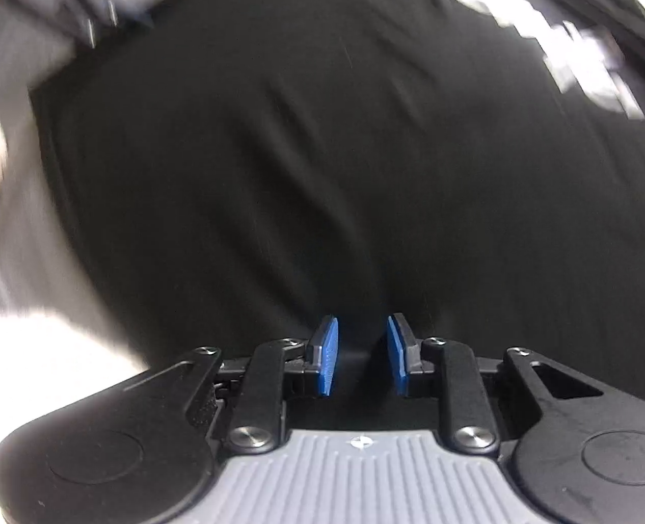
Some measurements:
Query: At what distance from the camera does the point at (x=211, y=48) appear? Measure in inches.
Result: About 7.8 in from the camera.
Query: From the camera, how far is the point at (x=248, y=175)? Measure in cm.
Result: Its depth is about 16.8 cm.
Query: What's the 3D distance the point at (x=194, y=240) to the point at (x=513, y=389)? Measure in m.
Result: approx 0.137 m
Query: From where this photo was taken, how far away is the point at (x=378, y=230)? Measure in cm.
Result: Its depth is about 15.7 cm.
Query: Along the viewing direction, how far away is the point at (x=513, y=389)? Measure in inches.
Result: The camera is 2.9 in from the point at (x=513, y=389).
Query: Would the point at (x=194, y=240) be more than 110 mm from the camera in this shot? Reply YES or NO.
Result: YES
